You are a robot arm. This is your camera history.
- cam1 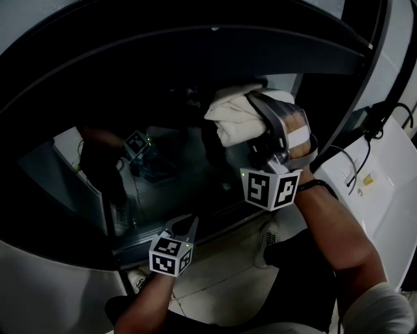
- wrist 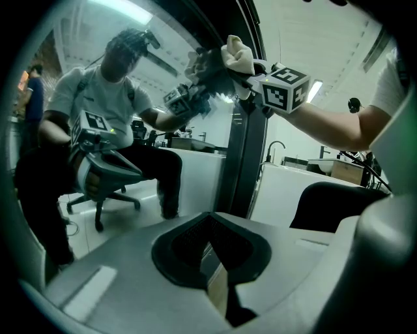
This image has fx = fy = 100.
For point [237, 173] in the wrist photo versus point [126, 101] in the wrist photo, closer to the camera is point [126, 101] in the wrist photo.
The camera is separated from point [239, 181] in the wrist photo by 63.1 cm.
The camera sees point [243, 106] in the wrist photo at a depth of 48.5 cm.
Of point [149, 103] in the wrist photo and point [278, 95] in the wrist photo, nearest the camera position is point [278, 95] in the wrist photo.
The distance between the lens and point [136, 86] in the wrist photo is 34.3 cm.
